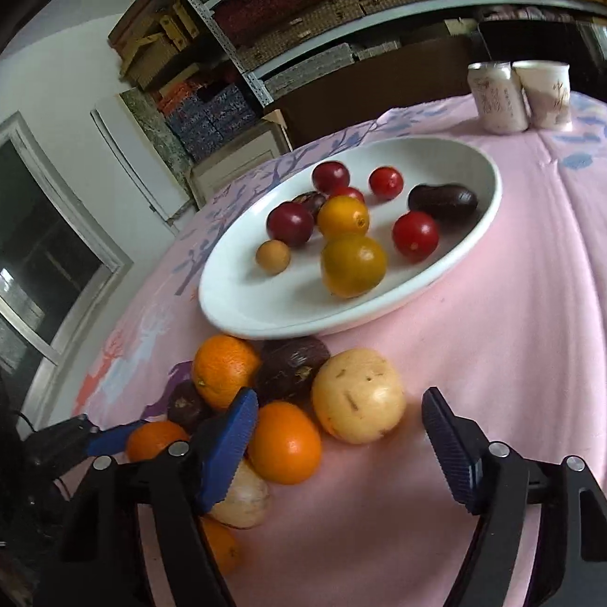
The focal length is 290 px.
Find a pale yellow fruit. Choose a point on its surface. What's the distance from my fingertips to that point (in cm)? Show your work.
Where the fingertips would meet: at (343, 397), depth ≈ 12.9 cm
Pale yellow fruit: at (358, 395), depth ≈ 10.7 cm
Ahead = object depth − fingertip depth = 10.7 − 12.9 = -2.2 cm
Right of the fingertips ≈ 0.6 cm
Down from the fingertips ≈ -0.7 cm
Total distance = √(ahead² + right² + down²) = √((-2.2)² + 0.6² + (-0.7)²) = 2.4 cm
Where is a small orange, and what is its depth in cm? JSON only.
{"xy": [285, 448], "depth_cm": 10.8}
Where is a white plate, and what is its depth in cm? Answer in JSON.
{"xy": [227, 299], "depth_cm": 21.5}
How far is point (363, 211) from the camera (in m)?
0.191
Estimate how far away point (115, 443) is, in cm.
13.8
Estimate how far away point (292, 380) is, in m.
0.130
